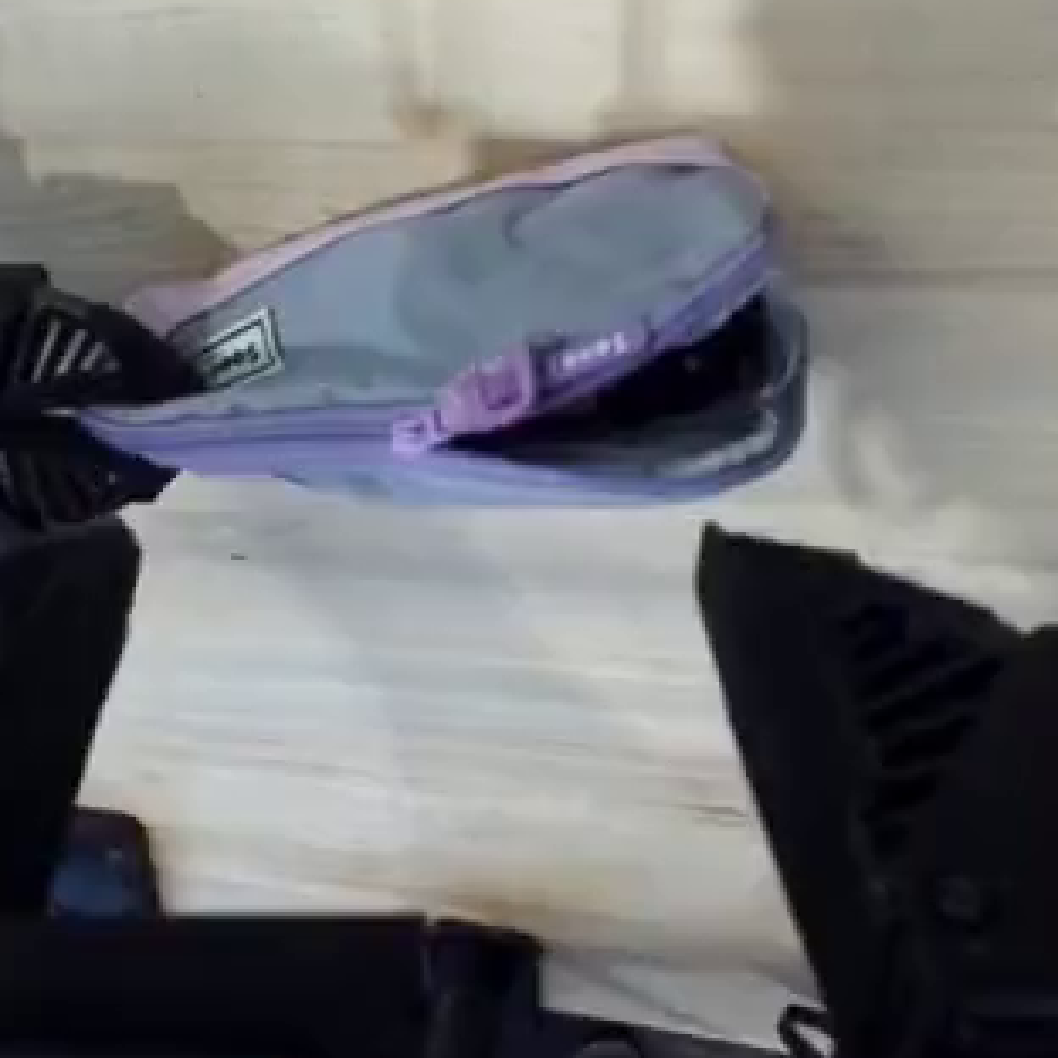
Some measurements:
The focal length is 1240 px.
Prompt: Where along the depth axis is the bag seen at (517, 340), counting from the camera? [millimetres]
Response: 307 millimetres

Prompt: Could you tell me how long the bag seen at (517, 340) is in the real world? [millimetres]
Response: 179 millimetres

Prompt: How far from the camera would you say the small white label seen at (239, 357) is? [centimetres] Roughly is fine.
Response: 37 centimetres

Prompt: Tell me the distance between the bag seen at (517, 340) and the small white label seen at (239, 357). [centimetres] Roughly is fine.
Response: 10 centimetres

